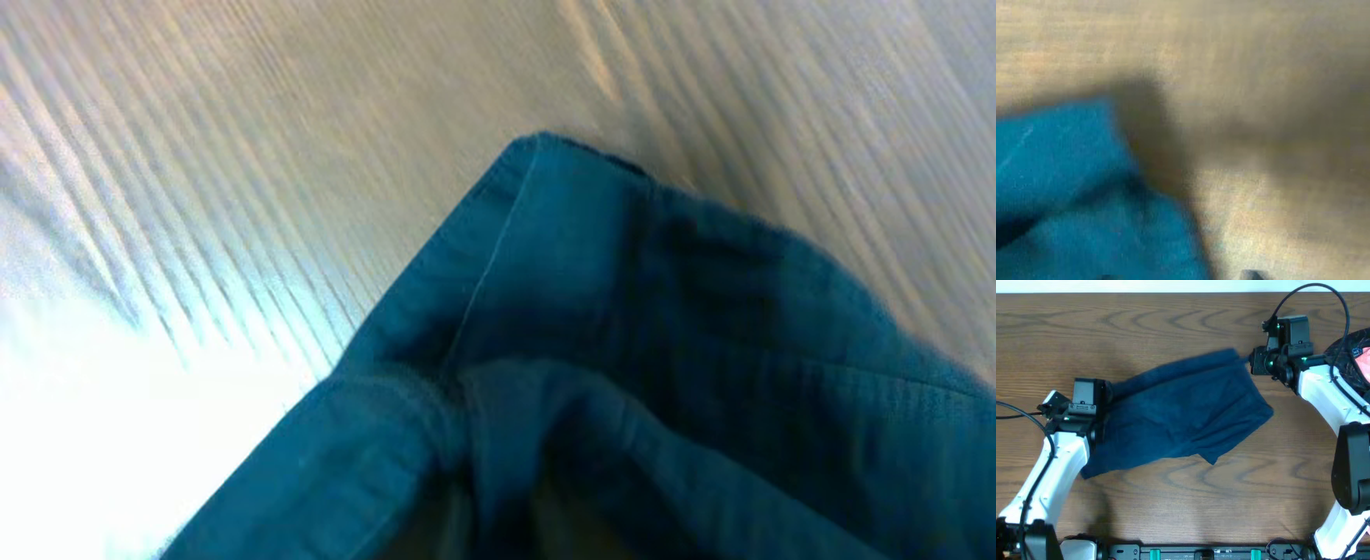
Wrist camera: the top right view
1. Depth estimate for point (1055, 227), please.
The depth is 19.0 centimeters.
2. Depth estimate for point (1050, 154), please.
The depth is 19.6 centimeters.
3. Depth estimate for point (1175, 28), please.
The depth is 20.2 centimeters.
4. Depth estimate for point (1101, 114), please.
The depth is 20.2 centimeters.
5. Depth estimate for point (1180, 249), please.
The depth is 17.5 centimeters.
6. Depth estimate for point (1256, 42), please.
The depth is 19.1 centimeters.
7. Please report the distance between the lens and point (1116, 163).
Point (1116, 163) sits about 19.1 centimeters away.
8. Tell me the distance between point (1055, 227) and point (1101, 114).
About 5.6 centimeters.
